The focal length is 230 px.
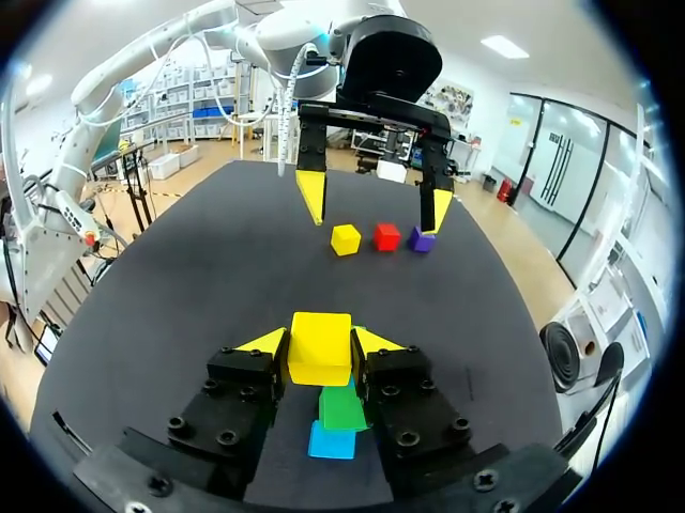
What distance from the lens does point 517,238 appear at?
220.5 cm

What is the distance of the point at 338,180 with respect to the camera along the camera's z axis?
537 millimetres

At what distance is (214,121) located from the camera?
3528 mm

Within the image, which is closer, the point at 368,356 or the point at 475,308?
the point at 368,356

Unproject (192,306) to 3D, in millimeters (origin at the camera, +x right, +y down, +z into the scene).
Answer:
(-151, 64, 215)

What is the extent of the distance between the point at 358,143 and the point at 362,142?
0.09m

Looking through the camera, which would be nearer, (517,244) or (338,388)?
(338,388)

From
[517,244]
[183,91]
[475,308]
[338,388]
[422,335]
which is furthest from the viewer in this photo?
[183,91]

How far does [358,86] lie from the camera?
0.15 meters

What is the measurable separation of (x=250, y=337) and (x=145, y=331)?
4.93 inches

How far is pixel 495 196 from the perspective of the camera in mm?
3458

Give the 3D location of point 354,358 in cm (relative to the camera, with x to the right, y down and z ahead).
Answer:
(1.2, 4.9, 9.2)

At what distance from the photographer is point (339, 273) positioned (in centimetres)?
29.2

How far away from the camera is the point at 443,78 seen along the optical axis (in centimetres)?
297.7

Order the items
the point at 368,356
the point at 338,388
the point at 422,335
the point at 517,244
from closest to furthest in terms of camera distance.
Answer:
the point at 368,356 → the point at 338,388 → the point at 422,335 → the point at 517,244

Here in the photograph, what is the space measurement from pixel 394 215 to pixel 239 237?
0.968 feet

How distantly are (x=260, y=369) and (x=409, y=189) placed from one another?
0.58 metres

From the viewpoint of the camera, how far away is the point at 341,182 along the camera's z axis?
20.93 inches

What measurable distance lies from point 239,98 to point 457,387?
15.040ft

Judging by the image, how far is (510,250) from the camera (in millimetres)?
1943

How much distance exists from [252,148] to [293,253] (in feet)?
11.90

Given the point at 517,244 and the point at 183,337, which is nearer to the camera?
the point at 183,337

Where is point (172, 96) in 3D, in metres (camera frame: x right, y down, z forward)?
(-3.292, -3.244, 3.127)
